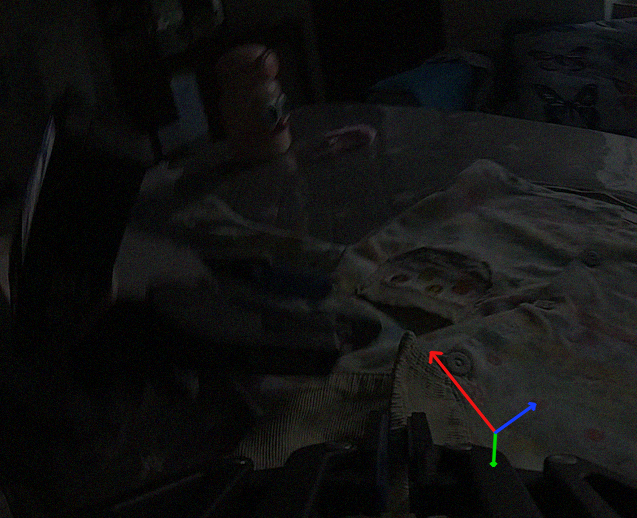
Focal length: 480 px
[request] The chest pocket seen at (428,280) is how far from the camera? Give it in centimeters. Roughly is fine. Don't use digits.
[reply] thirty-three centimetres
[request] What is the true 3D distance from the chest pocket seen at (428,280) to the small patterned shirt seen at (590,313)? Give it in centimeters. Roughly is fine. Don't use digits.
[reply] eleven centimetres
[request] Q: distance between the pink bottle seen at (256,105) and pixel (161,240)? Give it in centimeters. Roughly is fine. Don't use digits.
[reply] forty-one centimetres
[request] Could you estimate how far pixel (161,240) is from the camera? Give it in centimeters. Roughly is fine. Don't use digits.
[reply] twenty-three centimetres
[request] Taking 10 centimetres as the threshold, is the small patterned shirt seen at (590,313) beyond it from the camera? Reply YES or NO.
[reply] YES
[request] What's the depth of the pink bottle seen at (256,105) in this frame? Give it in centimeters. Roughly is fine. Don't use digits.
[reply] fifty-nine centimetres
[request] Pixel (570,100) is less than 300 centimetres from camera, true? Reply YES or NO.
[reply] YES
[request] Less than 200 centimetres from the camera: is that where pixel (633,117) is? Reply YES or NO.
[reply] YES
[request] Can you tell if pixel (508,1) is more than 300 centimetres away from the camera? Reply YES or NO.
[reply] NO
